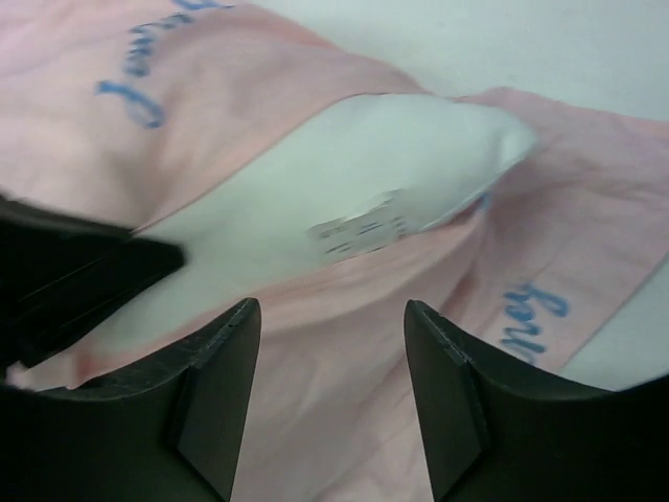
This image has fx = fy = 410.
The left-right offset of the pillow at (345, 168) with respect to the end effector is 1.0 cm right.
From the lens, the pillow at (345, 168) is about 21.2 cm away.
